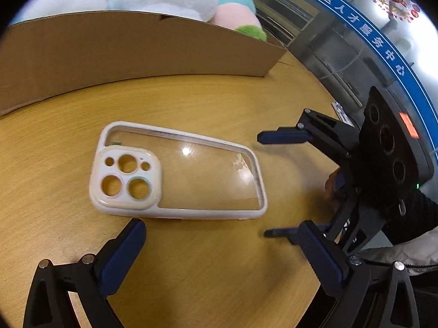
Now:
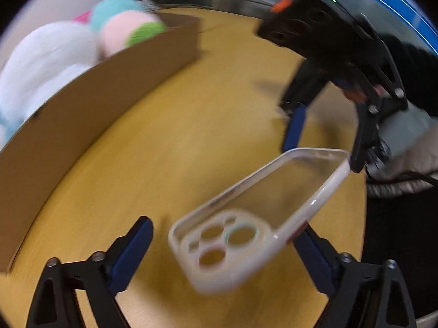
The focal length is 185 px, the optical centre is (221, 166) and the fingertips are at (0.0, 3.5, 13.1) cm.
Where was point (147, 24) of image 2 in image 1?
[257, 28]
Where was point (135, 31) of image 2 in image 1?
[248, 26]
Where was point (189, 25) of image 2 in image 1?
[281, 50]
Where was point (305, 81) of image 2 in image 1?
[333, 135]
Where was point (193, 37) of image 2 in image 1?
[275, 60]
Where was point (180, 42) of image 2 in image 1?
[266, 57]
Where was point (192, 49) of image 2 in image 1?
[267, 68]
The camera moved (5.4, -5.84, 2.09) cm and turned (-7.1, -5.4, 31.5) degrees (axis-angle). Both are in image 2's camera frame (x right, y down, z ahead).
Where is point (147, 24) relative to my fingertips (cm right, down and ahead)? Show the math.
Match in image 1: (257, 28)
Lens distortion: too large to triangulate
Depth ≈ 15.6 cm
Right of the camera ≈ -8.7 cm
Down from the camera ≈ -16.7 cm
Offset = (right, down, depth) - fingertips = (-8.7, -16.7, 15.6) - (0.0, 3.5, 13.1) = (-8.7, -20.2, 2.5) cm
Between the fingers? no
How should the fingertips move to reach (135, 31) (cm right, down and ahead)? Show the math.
Match in image 1: (248, 26)
Lens distortion: too large to triangulate
Depth ≈ 15.7 cm
Right of the camera ≈ -10.1 cm
Down from the camera ≈ -15.9 cm
Offset = (right, down, depth) - fingertips = (-10.1, -15.9, 15.7) - (0.0, 3.5, 13.1) = (-10.1, -19.4, 2.6) cm
Between the fingers? no
